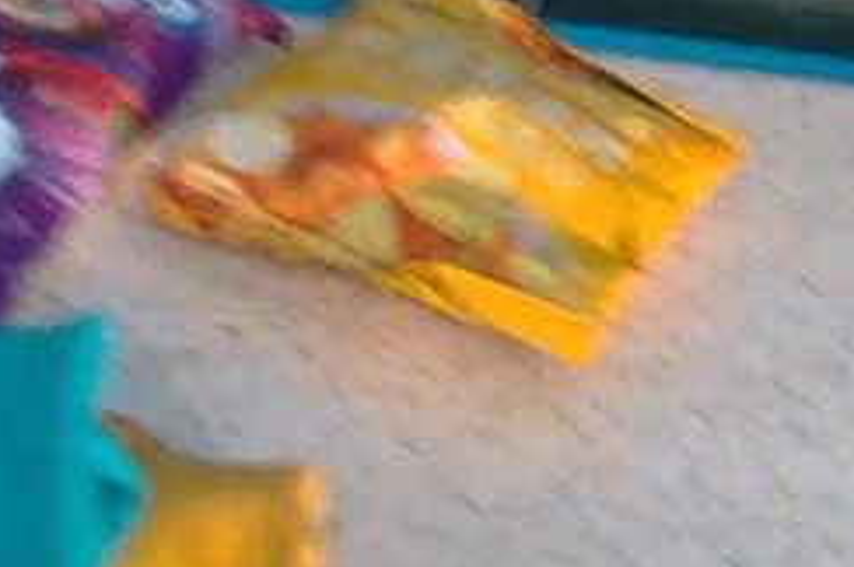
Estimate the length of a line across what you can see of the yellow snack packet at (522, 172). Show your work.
Physical size: about 12.8 cm
Endpoints: (244, 80), (685, 227)
Apparent size = sqrt((685 - 244)^2 + (227 - 80)^2) = 465 px
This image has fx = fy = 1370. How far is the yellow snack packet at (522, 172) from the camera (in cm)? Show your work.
Depth = focal length * physical size / apparent size = 1370 * 12.8 / 465 = 37.7 cm
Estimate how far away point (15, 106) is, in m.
0.35
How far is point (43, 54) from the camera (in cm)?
36.7
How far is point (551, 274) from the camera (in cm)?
34.2
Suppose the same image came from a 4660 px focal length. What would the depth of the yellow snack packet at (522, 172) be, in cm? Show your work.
Depth = focal length * physical size / apparent size = 4660 * 12.8 / 465 = 128.3 cm
